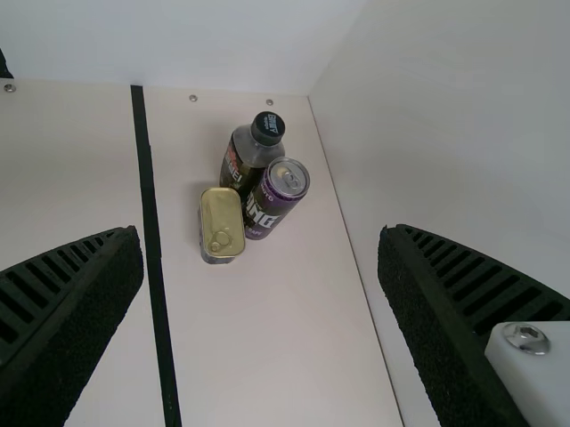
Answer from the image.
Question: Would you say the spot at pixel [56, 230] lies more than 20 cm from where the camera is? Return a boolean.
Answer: True

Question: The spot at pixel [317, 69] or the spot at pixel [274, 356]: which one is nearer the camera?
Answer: spot at pixel [274, 356]

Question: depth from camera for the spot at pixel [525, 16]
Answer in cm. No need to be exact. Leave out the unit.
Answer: 32

